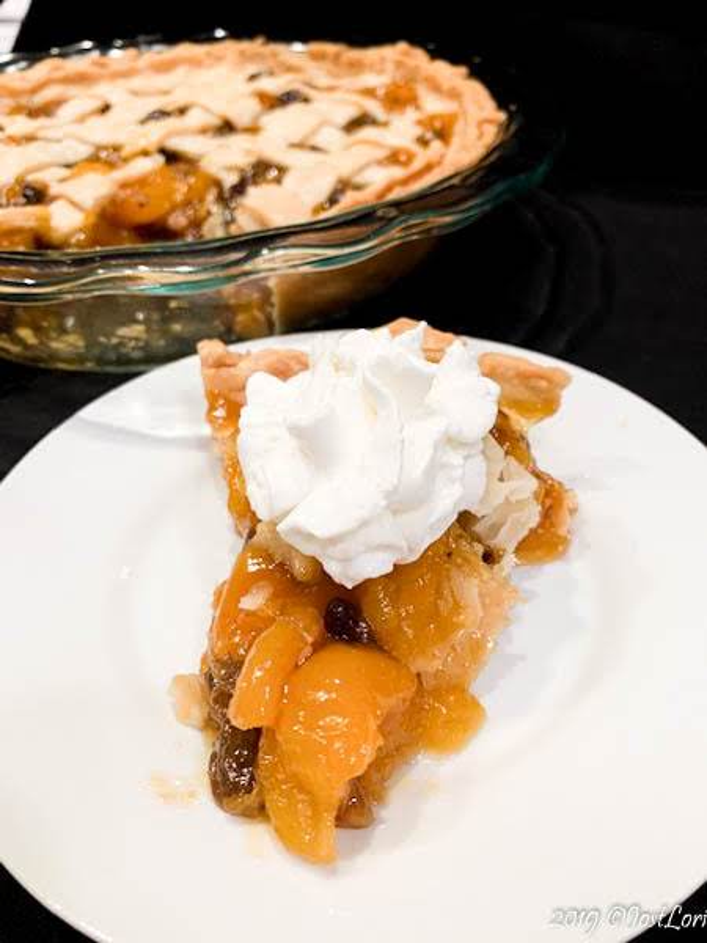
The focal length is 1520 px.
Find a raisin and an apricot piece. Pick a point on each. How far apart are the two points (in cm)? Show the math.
Raisin: at (233, 766), depth ≈ 28.0 cm
Apricot piece: at (327, 741), depth ≈ 27.2 cm
Gap across the image ≈ 1.9 cm
Depth gap = 28.0 - 27.2 = 0.8 cm
Distance = √(gap across the image² + depth gap²) = √(1.9² + 0.8²) = 2.1 cm
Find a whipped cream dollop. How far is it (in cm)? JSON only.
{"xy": [366, 450], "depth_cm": 29.4}
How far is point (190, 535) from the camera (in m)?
0.340
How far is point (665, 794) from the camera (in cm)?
27.1
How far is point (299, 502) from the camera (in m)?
0.295
